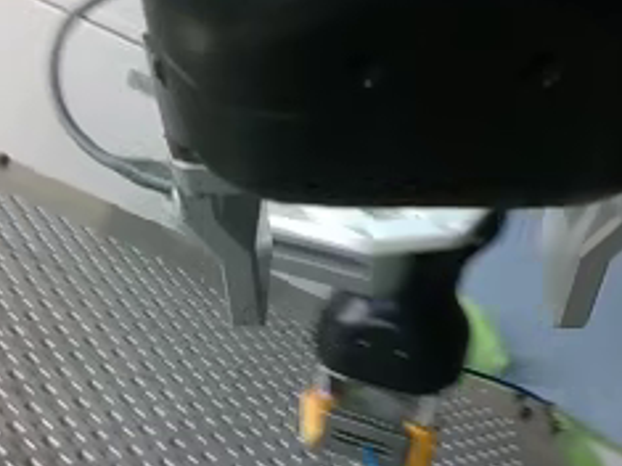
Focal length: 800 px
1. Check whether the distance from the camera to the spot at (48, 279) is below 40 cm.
no
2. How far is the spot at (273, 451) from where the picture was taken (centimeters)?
50.2 cm
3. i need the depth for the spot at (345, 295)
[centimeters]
36.5 cm
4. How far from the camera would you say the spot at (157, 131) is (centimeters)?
117.4 cm
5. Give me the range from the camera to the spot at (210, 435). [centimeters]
49.3 cm
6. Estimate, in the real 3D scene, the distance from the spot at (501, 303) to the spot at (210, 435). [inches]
19.2 in
